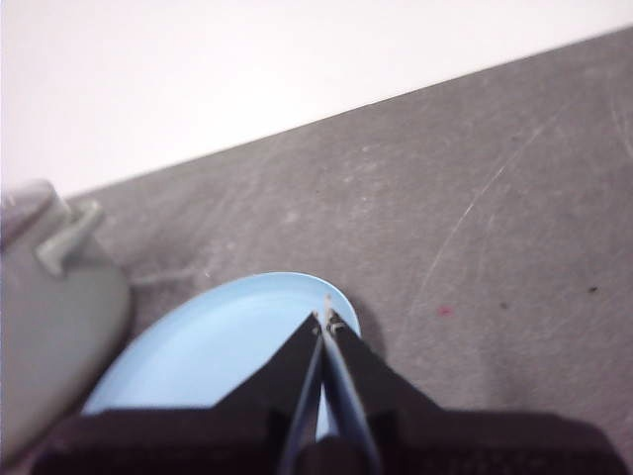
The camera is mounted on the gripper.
Before grasping the plate @ 213,347, what lateral and vertical alignment move is needed? Give it in metres. Digits only. Count right and down as positive. -0.080, 0.121
What distance along the pointing axis separates the jaws from the plate @ 213,347? Give it in metres. Digits only. 0.158
